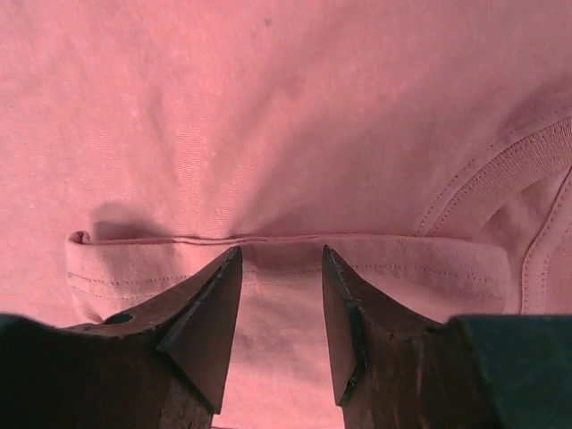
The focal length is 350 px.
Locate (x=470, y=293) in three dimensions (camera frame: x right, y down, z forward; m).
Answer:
(0.073, 0.033, 0.143)

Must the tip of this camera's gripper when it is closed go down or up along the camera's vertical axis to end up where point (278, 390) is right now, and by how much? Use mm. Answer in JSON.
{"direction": "down", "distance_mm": 71}

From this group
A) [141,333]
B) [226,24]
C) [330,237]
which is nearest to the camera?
[141,333]

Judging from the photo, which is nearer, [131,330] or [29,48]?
[131,330]

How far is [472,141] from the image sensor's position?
13.3 cm

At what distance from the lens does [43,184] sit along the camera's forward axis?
156 millimetres

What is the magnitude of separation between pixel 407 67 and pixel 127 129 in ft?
0.370

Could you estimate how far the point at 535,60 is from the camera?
121mm

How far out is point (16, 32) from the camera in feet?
0.446

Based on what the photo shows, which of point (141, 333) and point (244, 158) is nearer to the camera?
point (141, 333)

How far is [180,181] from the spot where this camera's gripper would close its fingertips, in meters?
0.053

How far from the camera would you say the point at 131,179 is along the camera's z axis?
0.496 feet

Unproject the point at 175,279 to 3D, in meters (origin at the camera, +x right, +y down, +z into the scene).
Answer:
(-0.053, 0.030, 0.157)

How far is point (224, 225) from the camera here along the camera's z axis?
0.154m

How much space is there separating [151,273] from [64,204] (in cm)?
5.2

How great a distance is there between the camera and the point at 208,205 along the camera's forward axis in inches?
5.96

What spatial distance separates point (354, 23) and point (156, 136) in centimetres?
8.8

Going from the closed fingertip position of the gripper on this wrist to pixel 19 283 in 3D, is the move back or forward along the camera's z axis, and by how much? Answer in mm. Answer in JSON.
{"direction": "forward", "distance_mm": 26}

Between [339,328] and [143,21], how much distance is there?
0.129 meters

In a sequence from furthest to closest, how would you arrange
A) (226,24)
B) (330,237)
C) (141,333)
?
(330,237), (226,24), (141,333)

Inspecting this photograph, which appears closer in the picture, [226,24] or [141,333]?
[141,333]

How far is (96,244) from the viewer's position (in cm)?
14.9

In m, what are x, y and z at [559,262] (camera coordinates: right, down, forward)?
(0.113, 0.021, 0.147)

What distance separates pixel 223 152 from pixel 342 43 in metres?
0.061

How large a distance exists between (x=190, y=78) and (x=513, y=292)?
162mm

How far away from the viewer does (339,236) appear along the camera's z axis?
0.149 metres

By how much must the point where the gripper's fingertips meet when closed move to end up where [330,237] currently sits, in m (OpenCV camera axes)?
(0.021, -0.008, 0.000)
